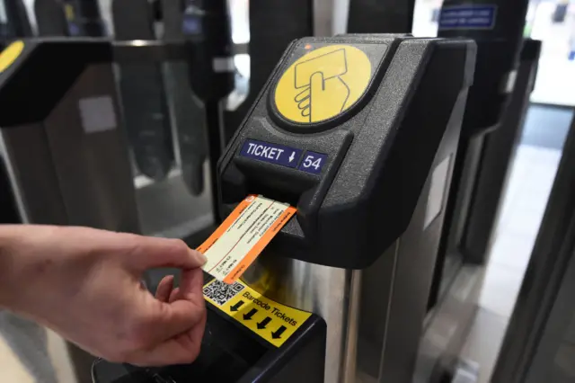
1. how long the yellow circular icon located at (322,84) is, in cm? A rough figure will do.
about 8 cm
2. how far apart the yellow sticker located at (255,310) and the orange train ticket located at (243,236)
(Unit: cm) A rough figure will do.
about 7 cm
